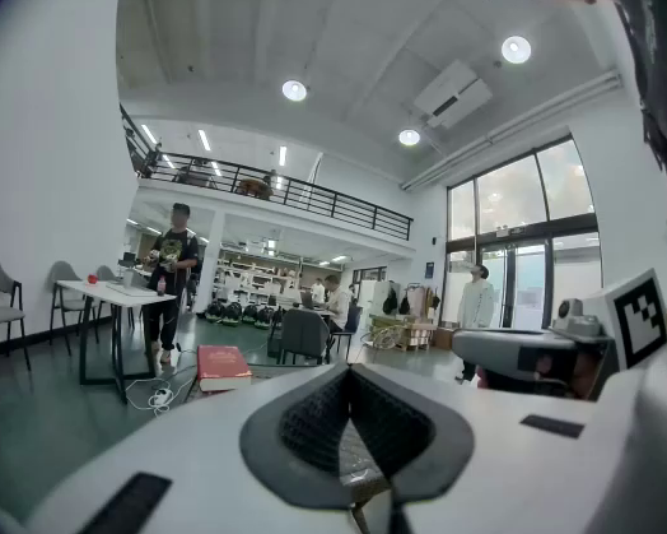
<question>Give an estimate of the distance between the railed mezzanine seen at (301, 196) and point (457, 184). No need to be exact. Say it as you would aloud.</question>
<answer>four hundred thirty-three centimetres</answer>
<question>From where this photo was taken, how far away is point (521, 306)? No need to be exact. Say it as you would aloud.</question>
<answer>two hundred sixty-eight centimetres</answer>
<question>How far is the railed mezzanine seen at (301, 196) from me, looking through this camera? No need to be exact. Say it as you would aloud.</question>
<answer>four hundred seventy-one centimetres</answer>
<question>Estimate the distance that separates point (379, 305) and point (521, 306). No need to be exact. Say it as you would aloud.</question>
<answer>three hundred seventy-eight centimetres</answer>
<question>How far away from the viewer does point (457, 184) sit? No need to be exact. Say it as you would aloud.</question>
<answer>four hundred fifty-eight centimetres</answer>
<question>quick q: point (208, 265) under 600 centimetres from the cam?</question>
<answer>yes</answer>
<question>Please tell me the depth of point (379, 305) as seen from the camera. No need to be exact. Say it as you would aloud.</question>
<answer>five hundred seventy-nine centimetres</answer>
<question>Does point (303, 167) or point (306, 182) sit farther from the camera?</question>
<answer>point (303, 167)</answer>
